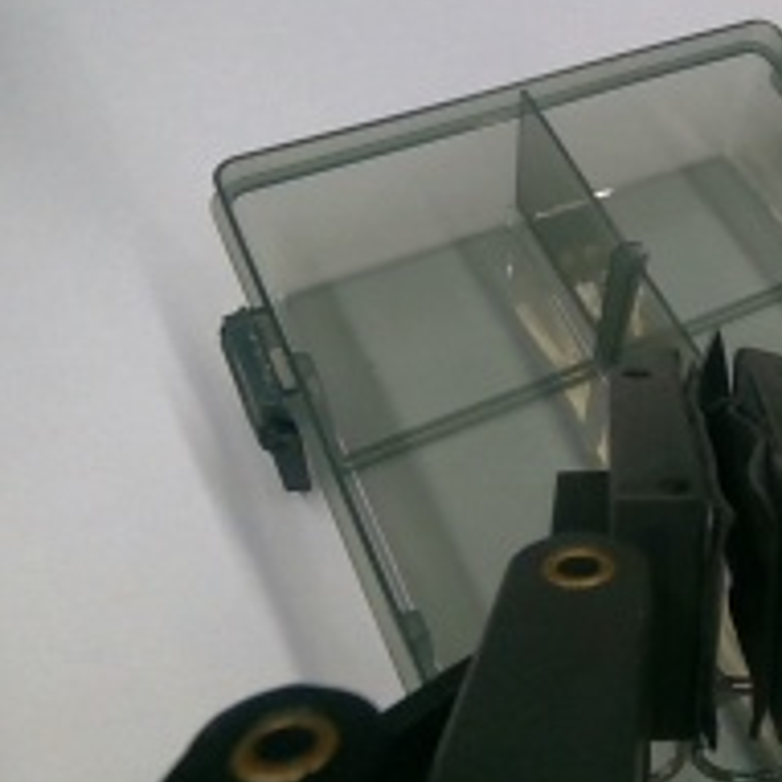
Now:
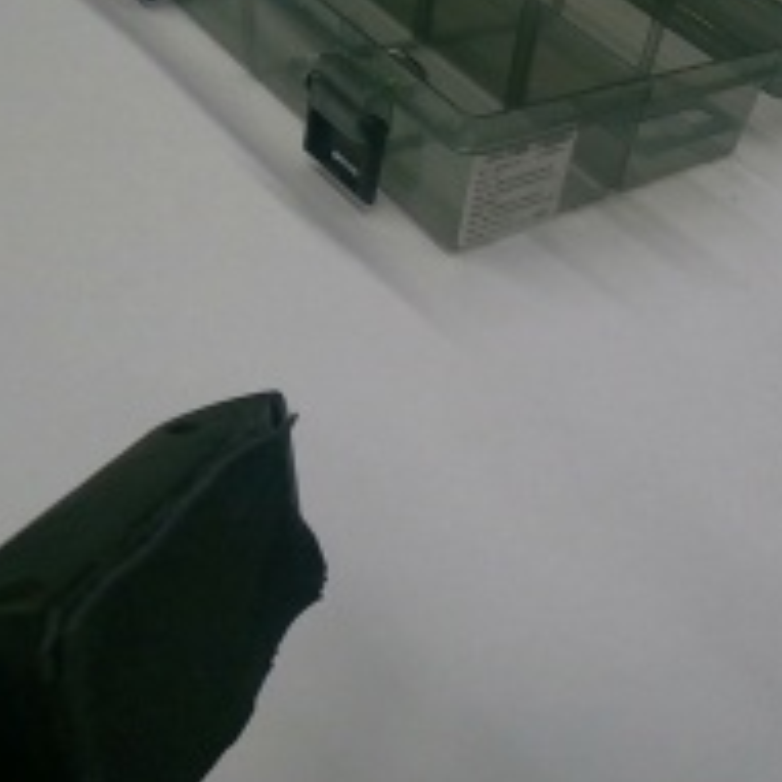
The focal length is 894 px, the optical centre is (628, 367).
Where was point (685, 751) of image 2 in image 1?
out of view
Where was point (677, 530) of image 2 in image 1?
out of view
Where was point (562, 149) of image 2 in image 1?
out of view
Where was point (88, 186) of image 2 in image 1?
out of view
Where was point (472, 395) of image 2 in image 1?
out of view
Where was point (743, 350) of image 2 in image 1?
out of view
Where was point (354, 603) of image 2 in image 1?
out of view
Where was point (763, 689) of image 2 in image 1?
out of view
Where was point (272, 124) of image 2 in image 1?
out of view
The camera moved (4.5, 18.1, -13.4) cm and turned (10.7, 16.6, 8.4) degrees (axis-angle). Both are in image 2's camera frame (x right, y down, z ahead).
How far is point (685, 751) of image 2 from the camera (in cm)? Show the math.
In image 1: out of view, so can't triangulate
Depth ≈ 16.0 cm
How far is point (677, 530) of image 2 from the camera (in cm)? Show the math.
In image 1: out of view, so can't triangulate
Depth ≈ 19.3 cm
